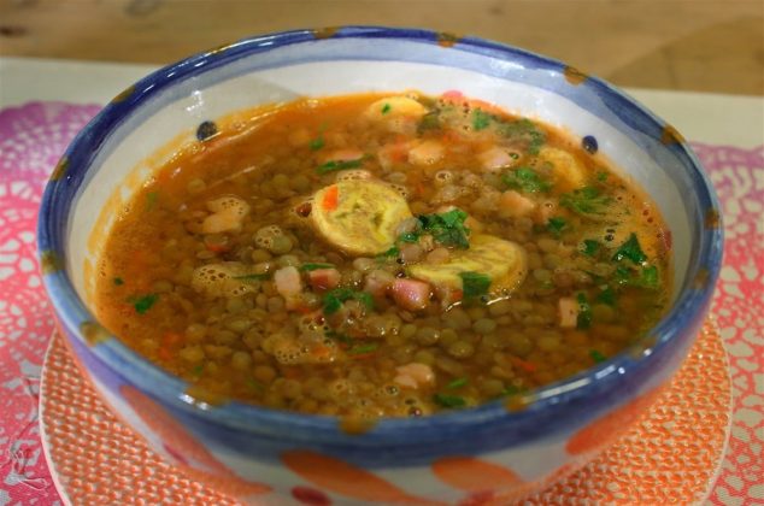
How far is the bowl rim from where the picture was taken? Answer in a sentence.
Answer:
The bowl rim is at a depth of 285 mm.
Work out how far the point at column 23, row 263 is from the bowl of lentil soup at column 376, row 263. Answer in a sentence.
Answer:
A straight line from the point at column 23, row 263 to the bowl of lentil soup at column 376, row 263 would be 132 mm long.
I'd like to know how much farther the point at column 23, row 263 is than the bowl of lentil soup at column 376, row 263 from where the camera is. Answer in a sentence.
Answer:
The distance from the camera to the point at column 23, row 263 minus the distance to the bowl of lentil soup at column 376, row 263 comes out to 69 mm.
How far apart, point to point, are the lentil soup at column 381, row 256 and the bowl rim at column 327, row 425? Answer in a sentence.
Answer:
The distance of the lentil soup at column 381, row 256 from the bowl rim at column 327, row 425 is about 90 mm.
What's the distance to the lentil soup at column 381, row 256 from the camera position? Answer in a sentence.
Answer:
The distance between the lens and the lentil soup at column 381, row 256 is 367 mm.
